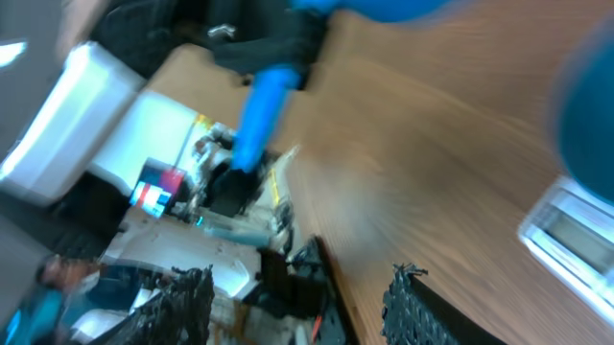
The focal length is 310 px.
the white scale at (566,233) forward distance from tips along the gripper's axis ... 14.8 cm
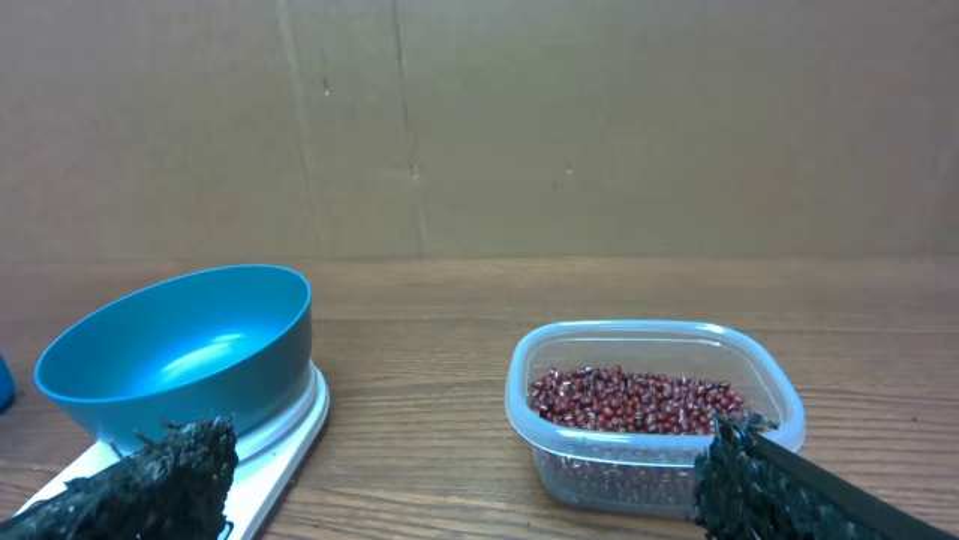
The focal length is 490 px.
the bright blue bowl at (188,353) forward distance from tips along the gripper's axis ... 25.6 cm
